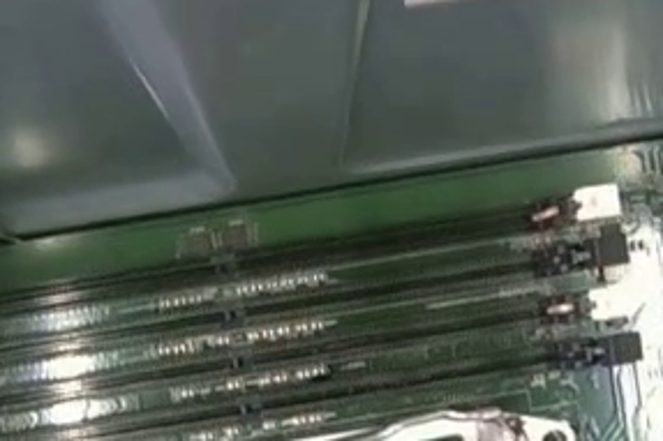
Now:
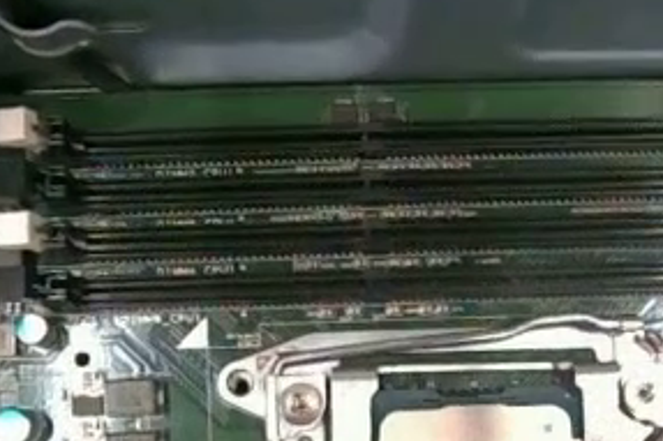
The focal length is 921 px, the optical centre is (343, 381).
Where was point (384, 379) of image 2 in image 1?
out of view
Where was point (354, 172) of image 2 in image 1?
[214, 301]
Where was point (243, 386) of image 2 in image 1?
out of view
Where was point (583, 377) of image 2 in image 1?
out of view
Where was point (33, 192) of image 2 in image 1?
out of view
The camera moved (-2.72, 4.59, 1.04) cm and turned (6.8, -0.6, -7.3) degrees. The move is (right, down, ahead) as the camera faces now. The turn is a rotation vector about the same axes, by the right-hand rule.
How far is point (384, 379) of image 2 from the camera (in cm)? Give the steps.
Match in image 1: out of view, so can't triangulate
Estimated depth ≈ 18.5 cm
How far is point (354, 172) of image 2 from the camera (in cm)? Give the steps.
Match in image 1: (214, 301)
Lens distortion: small
With the camera's turn undone = (214, 301) rotated by (-6.8, 0.6, 7.3) degrees = (229, 395)
Parallax in y = 395 - 172 = 223 px
Pixels from centre = 395 - 381 = 14 px
Depth = (focal length * move down - pixels from centre * move ahead) / parallax = (921 * 4.59 - 14 * 1.04) / 223 = (4227.39 - 14.56) / 223 = 4212.83 / 223 = 18.9 cm
